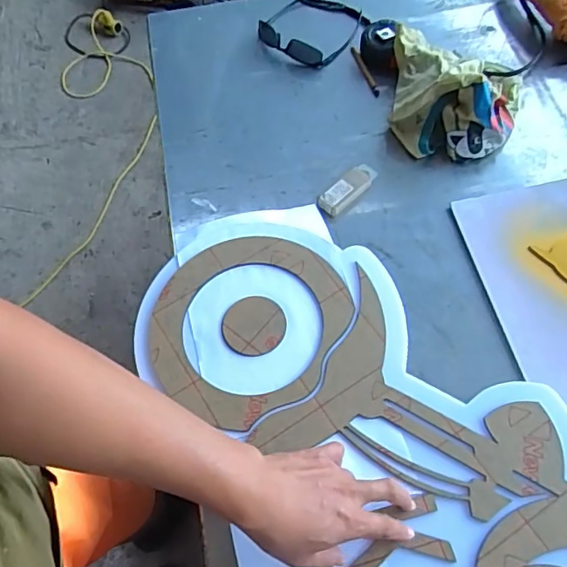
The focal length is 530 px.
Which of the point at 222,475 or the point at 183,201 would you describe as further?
the point at 183,201

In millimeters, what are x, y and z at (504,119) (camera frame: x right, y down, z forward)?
(335, -248, 810)

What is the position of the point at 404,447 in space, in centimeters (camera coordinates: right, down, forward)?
(12.3, 16.8, 54.7)

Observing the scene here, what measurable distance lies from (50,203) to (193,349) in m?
1.353

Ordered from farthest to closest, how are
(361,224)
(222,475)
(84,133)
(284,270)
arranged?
(84,133), (361,224), (284,270), (222,475)

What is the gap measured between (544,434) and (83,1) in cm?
231.4

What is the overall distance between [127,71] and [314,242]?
5.484 ft

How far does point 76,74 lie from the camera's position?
203.1 centimetres

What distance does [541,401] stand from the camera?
55.6 centimetres

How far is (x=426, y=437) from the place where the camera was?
55.2cm

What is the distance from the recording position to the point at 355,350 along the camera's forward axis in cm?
59.6

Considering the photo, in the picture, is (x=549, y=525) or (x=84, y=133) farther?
(x=84, y=133)

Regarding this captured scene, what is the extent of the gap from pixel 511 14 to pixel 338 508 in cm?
92.4

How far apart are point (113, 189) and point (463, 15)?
1.190 metres

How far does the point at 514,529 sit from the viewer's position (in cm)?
50.7

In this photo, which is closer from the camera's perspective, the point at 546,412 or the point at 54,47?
the point at 546,412

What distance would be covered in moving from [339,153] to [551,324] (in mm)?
379

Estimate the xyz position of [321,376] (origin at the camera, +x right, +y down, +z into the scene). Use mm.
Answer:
(41, 102, 585)

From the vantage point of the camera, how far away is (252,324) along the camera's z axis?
61.5 cm

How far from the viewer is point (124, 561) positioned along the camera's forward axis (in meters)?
1.256

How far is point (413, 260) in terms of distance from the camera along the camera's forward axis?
2.378 feet

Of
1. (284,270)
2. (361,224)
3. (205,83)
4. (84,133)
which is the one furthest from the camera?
(84,133)

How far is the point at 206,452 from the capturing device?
15.16 inches
